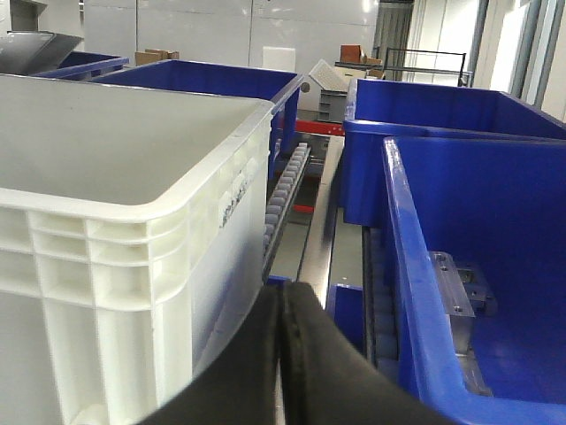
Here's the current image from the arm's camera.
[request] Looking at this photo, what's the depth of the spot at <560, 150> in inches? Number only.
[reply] 23.0
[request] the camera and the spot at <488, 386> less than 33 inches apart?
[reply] Yes
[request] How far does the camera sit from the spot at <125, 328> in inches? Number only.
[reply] 8.9
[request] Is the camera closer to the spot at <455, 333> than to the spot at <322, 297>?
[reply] Yes
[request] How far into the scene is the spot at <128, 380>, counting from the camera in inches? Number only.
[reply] 9.4
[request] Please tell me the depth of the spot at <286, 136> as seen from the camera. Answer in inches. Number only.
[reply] 41.4
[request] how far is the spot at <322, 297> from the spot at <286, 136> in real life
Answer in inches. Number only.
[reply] 23.5
